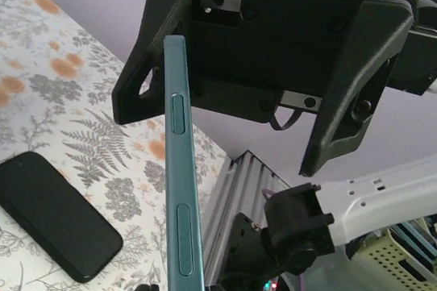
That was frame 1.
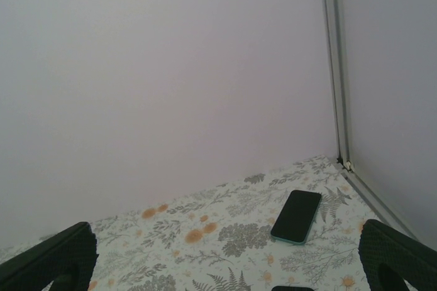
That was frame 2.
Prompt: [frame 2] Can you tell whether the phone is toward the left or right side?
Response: right

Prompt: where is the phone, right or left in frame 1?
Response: left

